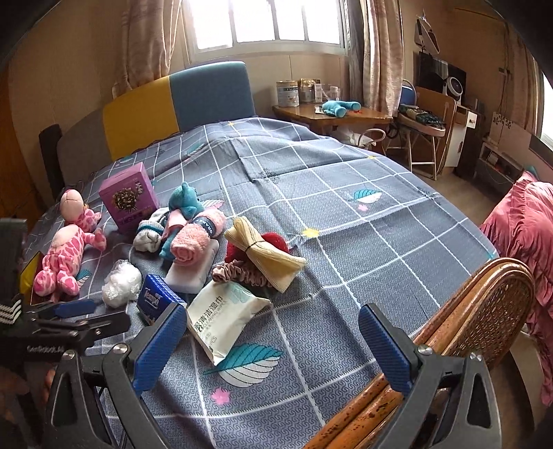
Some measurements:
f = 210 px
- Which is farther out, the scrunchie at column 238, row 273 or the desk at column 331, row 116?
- The desk
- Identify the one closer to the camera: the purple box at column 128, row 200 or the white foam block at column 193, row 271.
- The white foam block
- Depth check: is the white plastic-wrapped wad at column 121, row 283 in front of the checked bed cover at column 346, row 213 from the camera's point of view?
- Yes
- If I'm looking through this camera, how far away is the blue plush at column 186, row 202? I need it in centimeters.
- 34.7 cm
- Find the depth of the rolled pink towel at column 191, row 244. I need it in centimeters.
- 26.2 cm
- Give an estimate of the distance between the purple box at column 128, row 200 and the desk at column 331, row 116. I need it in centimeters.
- 87.0 cm
